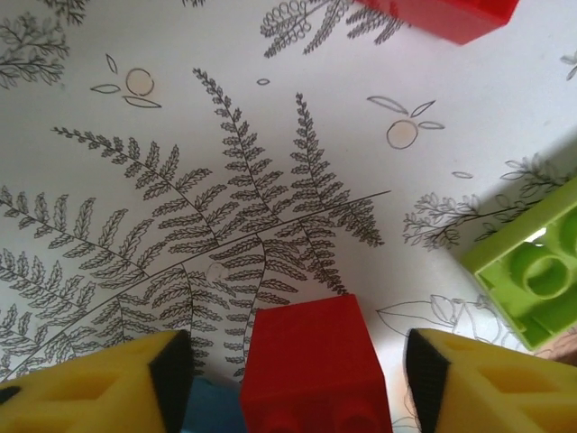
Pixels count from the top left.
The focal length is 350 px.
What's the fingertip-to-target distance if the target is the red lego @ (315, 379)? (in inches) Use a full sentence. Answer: The gap between the jaw tips and the red lego @ (315, 379) is about 0.7 inches.
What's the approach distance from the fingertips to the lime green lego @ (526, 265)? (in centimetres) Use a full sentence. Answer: Along the tool axis, the lime green lego @ (526, 265) sits beyond the tool tip by 1.1 centimetres.
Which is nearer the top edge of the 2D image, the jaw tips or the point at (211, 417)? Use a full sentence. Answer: The jaw tips are closer to the top edge than the point at (211, 417).
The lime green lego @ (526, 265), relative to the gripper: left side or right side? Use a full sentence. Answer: To grasp the lime green lego @ (526, 265), the jaws have to slide right.
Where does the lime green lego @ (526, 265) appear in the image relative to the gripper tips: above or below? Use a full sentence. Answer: In the image, the lime green lego @ (526, 265) is above the gripper tips.
